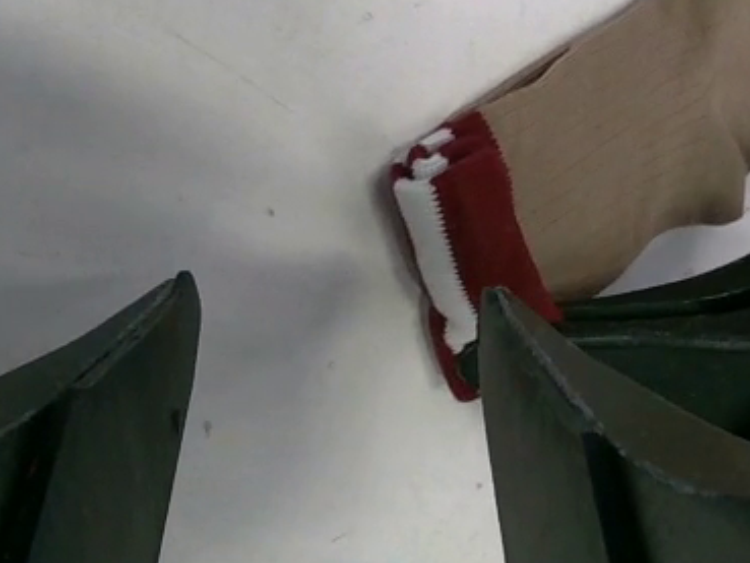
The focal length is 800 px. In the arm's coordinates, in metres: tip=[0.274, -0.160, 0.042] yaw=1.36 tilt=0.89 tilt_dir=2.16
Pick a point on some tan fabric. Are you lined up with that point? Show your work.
Tan fabric: pixel (637, 139)
Spot straight below the gripper: (241, 252)
Error right in the picture ~ 0.141 m
Error up in the picture ~ 0.009 m
Picture right, in the arm's axes = (cos(yaw), sin(yaw)) = (cos(1.36), sin(1.36)) = (0.209, 0.978)
Picture up, in the arm's axes = (-sin(yaw), cos(yaw)) = (-0.978, 0.209)
Move = error right * picture right + error up * picture up = 0.141 * (0.209, 0.978) + 0.009 * (-0.978, 0.209) = (0.021, 0.140) m
Target = tip + move = (0.274, -0.160) + (0.021, 0.140) = (0.295, -0.020) m
Distance to move = sqrt(0.021**2 + 0.140**2) = 0.142 m
Lined up (within 0.02 m)? 0.142 >= 0.02, so no
